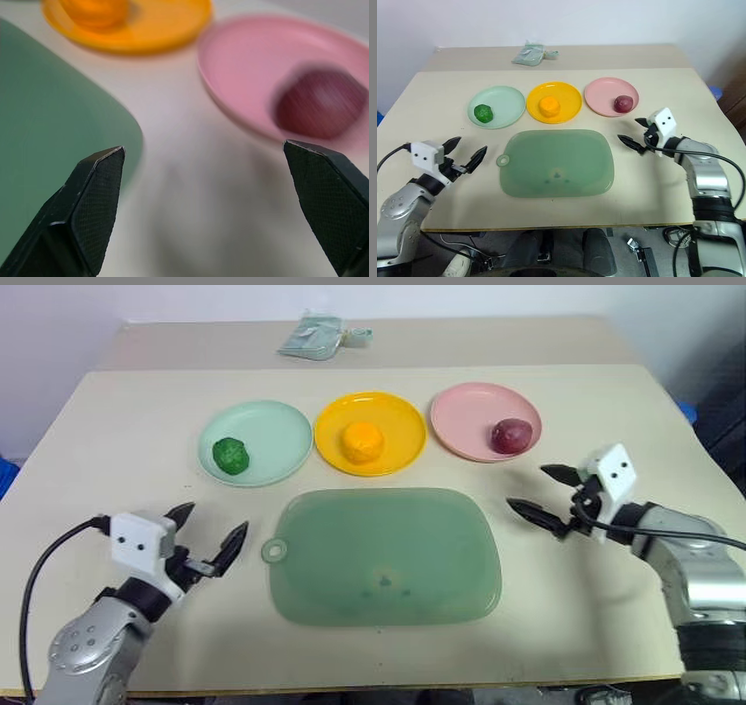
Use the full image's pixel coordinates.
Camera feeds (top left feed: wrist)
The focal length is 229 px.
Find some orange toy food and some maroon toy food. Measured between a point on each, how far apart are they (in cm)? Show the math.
Orange toy food: pixel (94, 10), depth ≈ 24.9 cm
Maroon toy food: pixel (319, 104), depth ≈ 15.7 cm
Offset in the image plane ≈ 22.5 cm
Depth offset = 24.9 - 15.7 = 9.2 cm
Distance = √(offset in the image plane² + depth offset²) = √(22.5² + 9.2²) = 24.3 cm
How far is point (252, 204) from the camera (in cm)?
15.0
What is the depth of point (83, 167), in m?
0.07
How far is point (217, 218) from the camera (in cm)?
14.7
